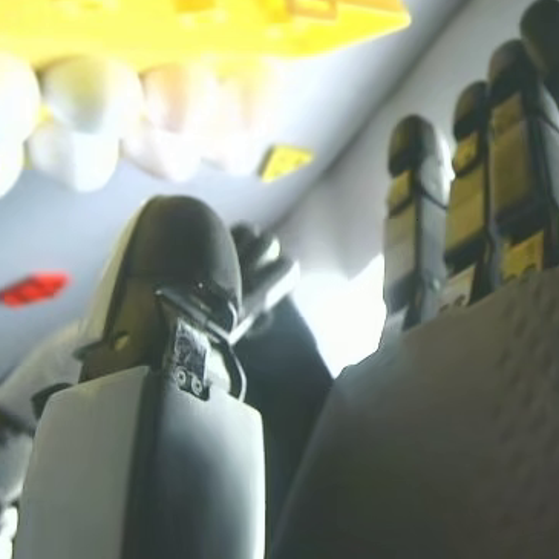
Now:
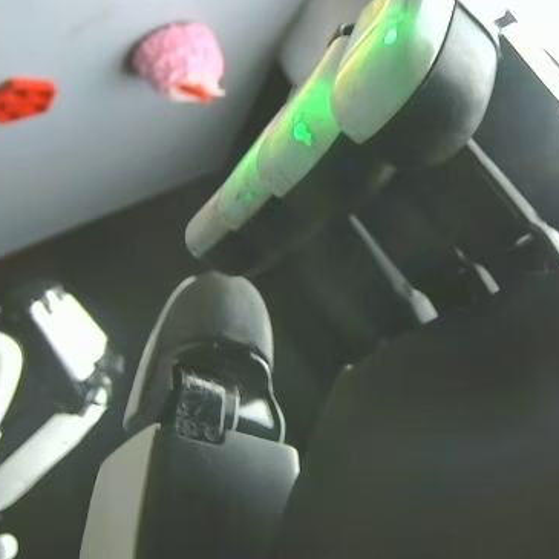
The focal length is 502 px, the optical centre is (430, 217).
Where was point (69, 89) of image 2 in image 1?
[77, 280]
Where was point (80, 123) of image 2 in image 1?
[77, 303]
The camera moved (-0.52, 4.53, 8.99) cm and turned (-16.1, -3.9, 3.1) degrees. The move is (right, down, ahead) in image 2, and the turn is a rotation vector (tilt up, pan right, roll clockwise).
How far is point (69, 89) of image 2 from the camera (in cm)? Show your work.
Same point in image 1: (77, 280)
Lens distortion: small
Without the rotation = (77, 280) rotated by (16.1, 3.9, -3.1) degrees = (126, 156)
Disparity in y = 156 - 89 = 67 px
Pixels from centre = 156 - 217 = -61 px
Depth = (focal length · move down - pixels from centre · move ahead) / disparity = (502 · 4.53 - (-61) · 8.99) / 67 = (2274.06 - (-548.39)) / 67 = 2822.45 / 67 = 42.1 cm
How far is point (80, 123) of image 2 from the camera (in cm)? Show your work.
Same point in image 1: (77, 303)
Lens distortion: small
Without the rotation = (77, 303) rotated by (16.1, 3.9, -3.1) degrees = (131, 177)
Disparity in y = 177 - 123 = 54 px
Pixels from centre = 177 - 217 = -40 px
Depth = (focal length · move down - pixels from centre · move ahead) / disparity = (502 · 4.53 - (-40) · 8.99) / 54 = (2274.06 - (-359.6)) / 54 = 2633.66 / 54 = 48.8 cm
